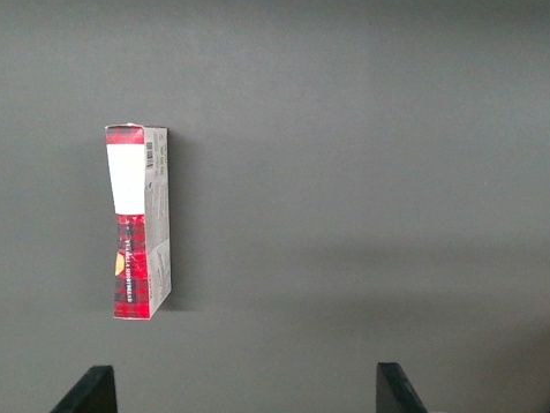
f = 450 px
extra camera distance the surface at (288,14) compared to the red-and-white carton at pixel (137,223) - 6.7 cm
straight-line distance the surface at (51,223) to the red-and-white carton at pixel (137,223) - 17.0 cm
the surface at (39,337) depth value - 56.3 cm
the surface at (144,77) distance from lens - 51.3 cm
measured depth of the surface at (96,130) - 52.8 cm
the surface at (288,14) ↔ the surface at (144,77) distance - 17.7 cm
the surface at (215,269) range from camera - 55.1 cm
